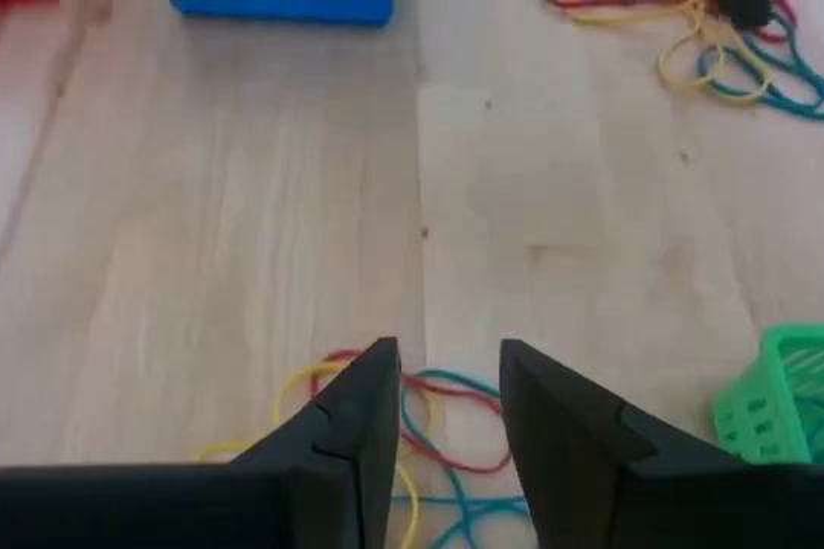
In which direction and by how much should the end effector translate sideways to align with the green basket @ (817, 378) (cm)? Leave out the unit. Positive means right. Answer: 13.3
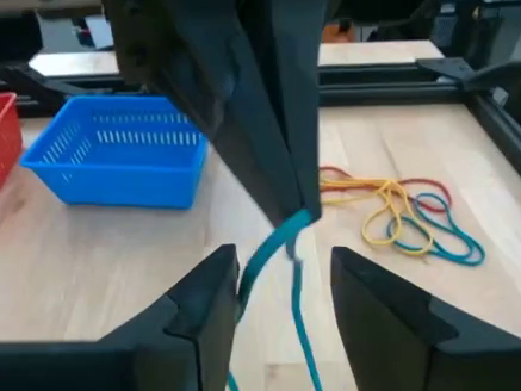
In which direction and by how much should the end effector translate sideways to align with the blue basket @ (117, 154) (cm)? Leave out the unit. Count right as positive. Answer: -15.2
